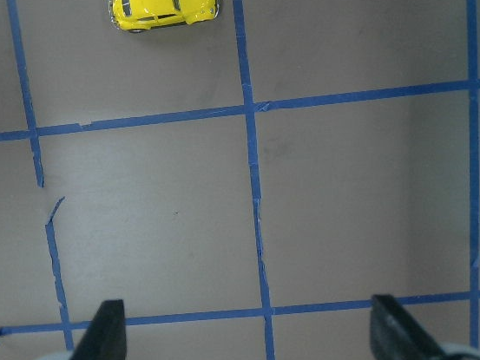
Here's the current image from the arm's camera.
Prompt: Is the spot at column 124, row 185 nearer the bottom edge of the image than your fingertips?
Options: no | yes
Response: no

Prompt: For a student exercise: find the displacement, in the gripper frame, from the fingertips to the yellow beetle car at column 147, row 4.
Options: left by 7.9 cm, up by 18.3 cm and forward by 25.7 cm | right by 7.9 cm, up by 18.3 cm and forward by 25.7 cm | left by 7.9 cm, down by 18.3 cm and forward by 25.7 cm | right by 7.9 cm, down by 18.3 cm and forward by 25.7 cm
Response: left by 7.9 cm, up by 18.3 cm and forward by 25.7 cm

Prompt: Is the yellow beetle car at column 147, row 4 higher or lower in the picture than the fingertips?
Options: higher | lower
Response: higher

